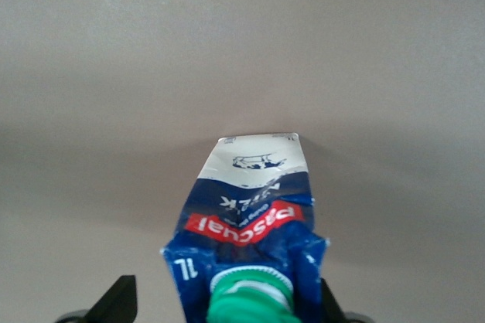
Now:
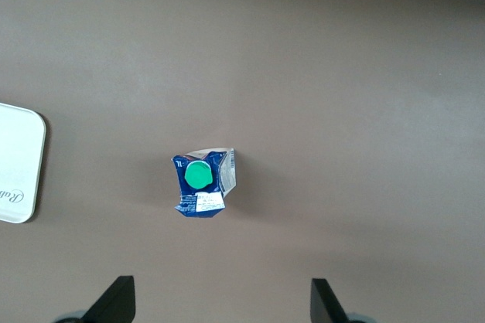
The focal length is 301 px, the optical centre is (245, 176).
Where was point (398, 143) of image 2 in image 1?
out of view
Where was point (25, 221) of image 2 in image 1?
out of view
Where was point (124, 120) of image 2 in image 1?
[76, 77]
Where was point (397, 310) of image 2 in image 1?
out of view
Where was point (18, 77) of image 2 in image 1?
out of view
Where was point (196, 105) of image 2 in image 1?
[221, 43]
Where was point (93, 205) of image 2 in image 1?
[46, 229]
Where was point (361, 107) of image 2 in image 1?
out of view
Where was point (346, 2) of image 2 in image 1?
out of view
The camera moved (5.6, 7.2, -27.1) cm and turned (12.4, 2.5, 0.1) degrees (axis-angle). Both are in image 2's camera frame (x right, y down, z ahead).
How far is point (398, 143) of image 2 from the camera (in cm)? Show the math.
In image 1: out of view, so can't triangulate
Depth: about 53.6 cm
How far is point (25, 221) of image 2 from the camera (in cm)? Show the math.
In image 1: out of view, so can't triangulate
Depth: about 58.3 cm
